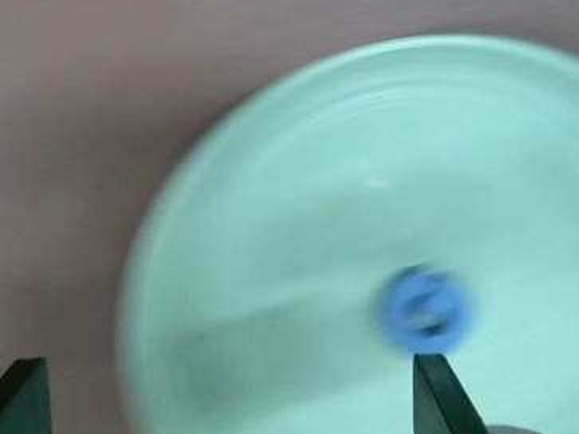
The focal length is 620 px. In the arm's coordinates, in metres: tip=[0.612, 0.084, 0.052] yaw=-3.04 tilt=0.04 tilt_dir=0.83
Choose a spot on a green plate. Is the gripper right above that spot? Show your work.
Green plate: at (500, 163)
Where the gripper would land: (243, 290)
Offset right in the picture: about 0.088 m
Offset up in the picture: about 0.044 m
Picture right, in the arm's axes = (cos(yaw), sin(yaw)) = (cos(-3.04), sin(-3.04)) = (-0.995, -0.101)
Picture up, in the arm's axes = (-sin(yaw), cos(yaw)) = (0.101, -0.995)
Move = offset right * picture right + offset up * picture up = 0.088 * (-0.995, -0.101) + 0.044 * (0.101, -0.995) = (-0.083, -0.053) m
Goal = tip + move = (0.612, 0.084) + (-0.083, -0.053) = (0.529, 0.031) m
Length of the move = sqrt((-0.083)^2 + (-0.053)^2) = 0.098 m
Lined up (within 0.02 m)? 0.098 >= 0.02, so no
